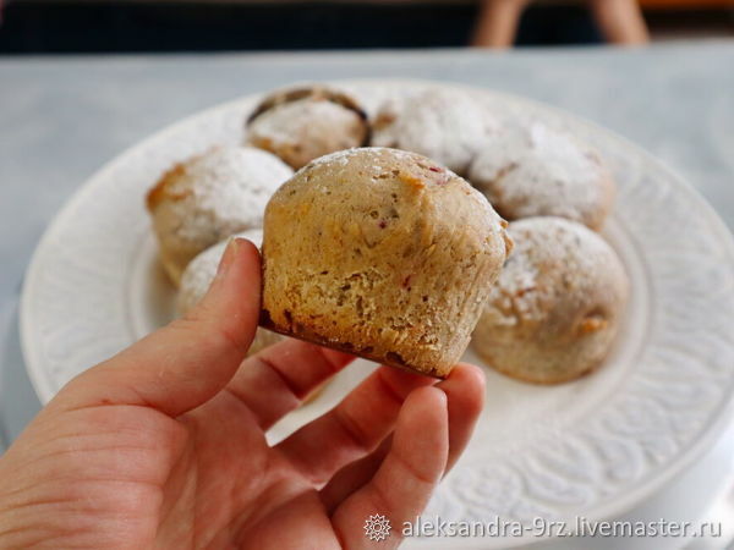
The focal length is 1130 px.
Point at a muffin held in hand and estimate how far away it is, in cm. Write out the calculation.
Position in the image: (381, 258)
Opposite edges: (266, 236), (493, 278)
Size in pixels = sqrt((493 - 266)**2 + (278 - 236)**2) = 231 px
Physical size ~ 6.2 cm
Depth = focal length * physical size / size in pixels = 1130 * 6.2 / 231 = 30.3 cm
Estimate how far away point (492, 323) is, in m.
0.424
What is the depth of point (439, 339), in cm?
31.1
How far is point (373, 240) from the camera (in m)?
0.296
